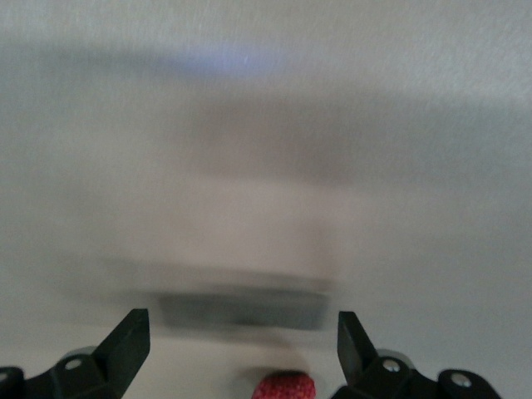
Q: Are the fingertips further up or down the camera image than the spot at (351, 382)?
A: up
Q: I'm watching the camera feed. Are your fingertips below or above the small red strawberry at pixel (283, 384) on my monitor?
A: above
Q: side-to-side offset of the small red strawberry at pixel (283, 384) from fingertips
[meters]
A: right 0.019 m
